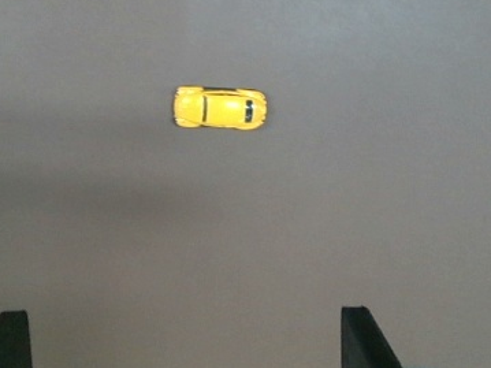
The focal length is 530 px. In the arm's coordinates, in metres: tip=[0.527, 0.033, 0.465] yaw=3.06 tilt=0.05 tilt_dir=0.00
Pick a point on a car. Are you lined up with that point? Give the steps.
Car: pixel (219, 108)
Where the gripper would land: (230, 127)
Error right in the image ≈ -0.011 m
Error up in the image ≈ 0.025 m
Image right, in the arm's axes = (cos(yaw), sin(yaw)) = (cos(3.06), sin(3.06)) = (-0.997, 0.082)
Image up, in the arm's axes = (-sin(yaw), cos(yaw)) = (-0.082, -0.997)
Move = error right * image right + error up * image up = -0.011 * (-0.997, 0.082) + 0.025 * (-0.082, -0.997) = (0.009, -0.026) m
New position = tip + move = (0.527, 0.033) + (0.009, -0.026) = (0.536, 0.007) m
Distance to move = sqrt(0.009^2 + (-0.026)^2) = 0.028 m
Lined up (within 0.02 m)? 0.028 >= 0.02, so no
